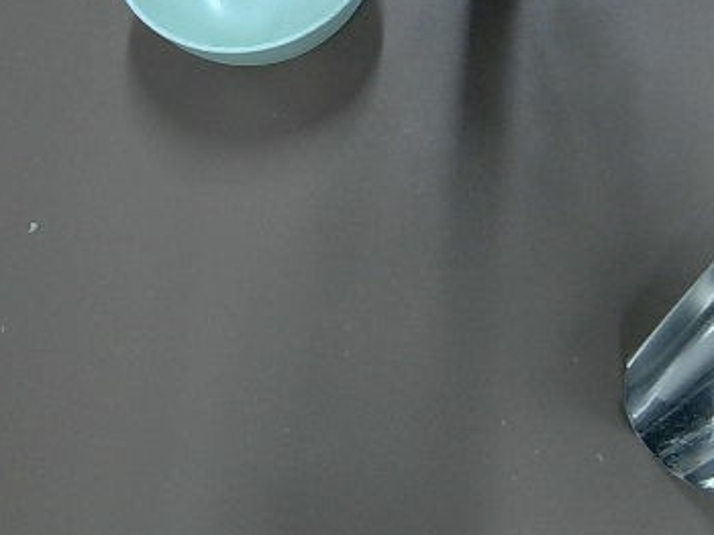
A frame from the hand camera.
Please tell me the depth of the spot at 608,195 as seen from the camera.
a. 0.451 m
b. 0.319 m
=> a
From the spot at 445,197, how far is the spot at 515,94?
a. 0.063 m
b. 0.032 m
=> a
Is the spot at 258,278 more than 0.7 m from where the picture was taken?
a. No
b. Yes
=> a
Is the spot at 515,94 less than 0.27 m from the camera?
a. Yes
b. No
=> b
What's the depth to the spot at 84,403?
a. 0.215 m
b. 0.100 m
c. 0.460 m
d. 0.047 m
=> c
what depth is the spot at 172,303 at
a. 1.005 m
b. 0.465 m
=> b
